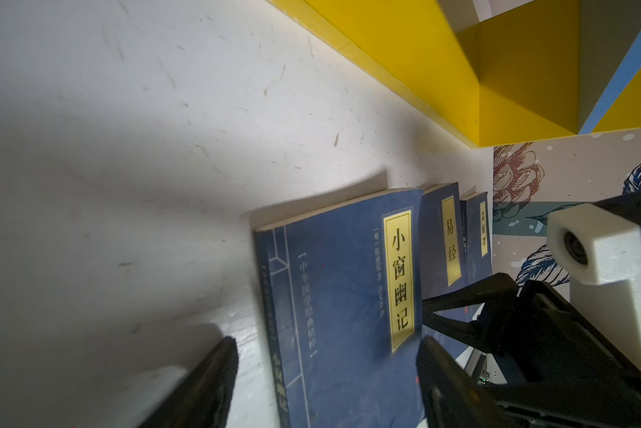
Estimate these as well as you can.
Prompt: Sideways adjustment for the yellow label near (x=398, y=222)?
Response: That's 2.0 inches to the right.

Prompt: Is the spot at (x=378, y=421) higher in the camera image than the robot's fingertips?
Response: No.

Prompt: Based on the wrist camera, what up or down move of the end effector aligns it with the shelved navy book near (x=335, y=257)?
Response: It's 0.4 inches up.

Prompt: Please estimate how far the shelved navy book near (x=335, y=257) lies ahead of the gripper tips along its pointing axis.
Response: Roughly 1.6 inches.

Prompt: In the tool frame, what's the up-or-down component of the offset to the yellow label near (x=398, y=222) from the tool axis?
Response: 0.2 inches up in the wrist view.

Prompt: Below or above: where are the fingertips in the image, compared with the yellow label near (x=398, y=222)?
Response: In the image, the fingertips are below the yellow label near (x=398, y=222).

